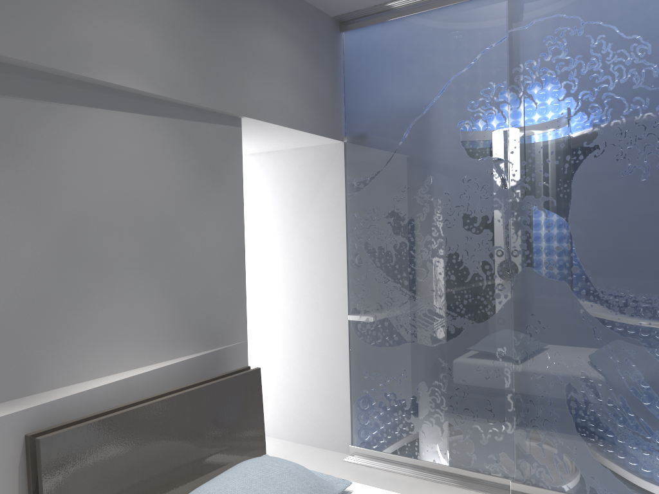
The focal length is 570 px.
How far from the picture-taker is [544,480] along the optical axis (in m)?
2.96

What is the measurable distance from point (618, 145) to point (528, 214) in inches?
20.8

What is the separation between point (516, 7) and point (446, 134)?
732mm

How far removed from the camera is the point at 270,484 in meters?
1.96

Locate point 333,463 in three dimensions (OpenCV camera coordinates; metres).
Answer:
(0.02, 1.34, 3.53)

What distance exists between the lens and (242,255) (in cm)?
280

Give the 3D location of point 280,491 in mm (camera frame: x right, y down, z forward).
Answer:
(-165, 830, 1939)

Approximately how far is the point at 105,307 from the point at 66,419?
0.43 metres

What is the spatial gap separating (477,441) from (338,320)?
1102mm

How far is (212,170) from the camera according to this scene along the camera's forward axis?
8.64ft

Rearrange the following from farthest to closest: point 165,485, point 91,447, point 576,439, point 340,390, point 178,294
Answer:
point 340,390
point 576,439
point 178,294
point 165,485
point 91,447

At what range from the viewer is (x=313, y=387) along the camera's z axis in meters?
3.80

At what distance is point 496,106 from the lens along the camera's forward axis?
3.06 meters

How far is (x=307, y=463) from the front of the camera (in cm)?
354

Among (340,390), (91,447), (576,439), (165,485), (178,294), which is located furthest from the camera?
(340,390)

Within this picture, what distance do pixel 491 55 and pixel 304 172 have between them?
1.37m

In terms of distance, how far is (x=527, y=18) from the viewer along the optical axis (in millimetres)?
2932

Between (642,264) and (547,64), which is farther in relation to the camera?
(547,64)

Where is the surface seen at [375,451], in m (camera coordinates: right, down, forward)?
(0.28, 1.26, 3.53)

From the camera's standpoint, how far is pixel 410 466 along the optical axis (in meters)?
3.40

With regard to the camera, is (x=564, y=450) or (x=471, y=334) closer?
(x=564, y=450)

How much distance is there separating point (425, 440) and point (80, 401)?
6.82 feet
